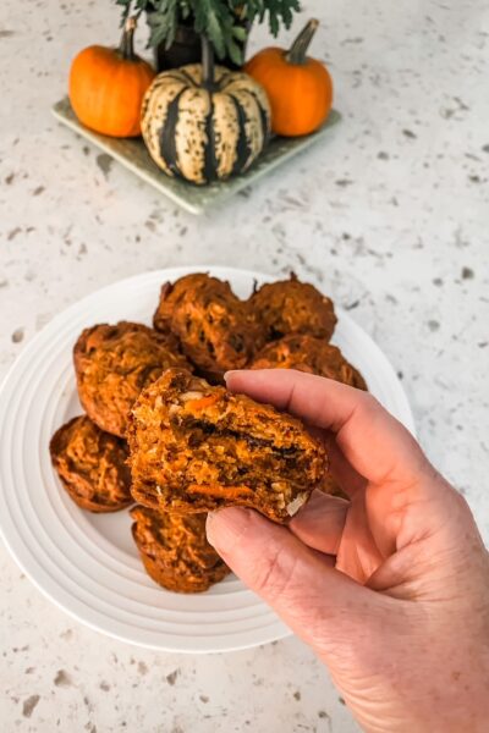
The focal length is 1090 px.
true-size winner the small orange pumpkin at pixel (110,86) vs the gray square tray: the gray square tray
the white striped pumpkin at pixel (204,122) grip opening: 11 cm
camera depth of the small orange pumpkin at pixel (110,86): 96 cm
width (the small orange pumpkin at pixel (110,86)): 7 cm
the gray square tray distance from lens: 95 cm
